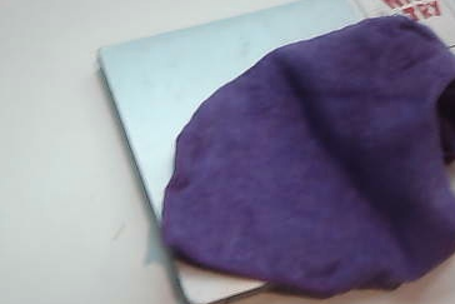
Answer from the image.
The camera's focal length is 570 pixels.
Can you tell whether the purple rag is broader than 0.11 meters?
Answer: yes
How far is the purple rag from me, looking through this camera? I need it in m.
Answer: about 0.405 meters
